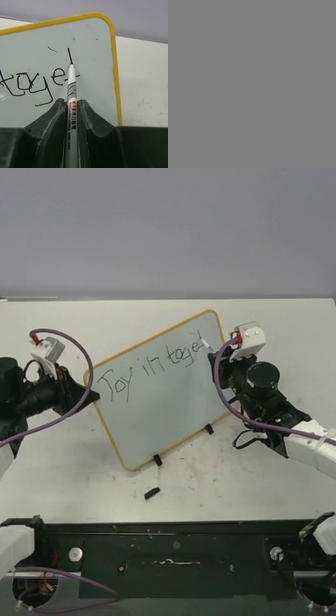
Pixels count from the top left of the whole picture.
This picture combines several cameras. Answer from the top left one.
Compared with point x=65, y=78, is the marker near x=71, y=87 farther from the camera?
Nope.
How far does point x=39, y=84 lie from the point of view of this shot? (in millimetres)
192 mm.
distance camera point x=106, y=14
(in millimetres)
499 mm.
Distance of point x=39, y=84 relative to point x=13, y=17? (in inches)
23.5 in.
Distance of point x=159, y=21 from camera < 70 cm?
Yep.
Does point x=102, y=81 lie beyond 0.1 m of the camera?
Yep.
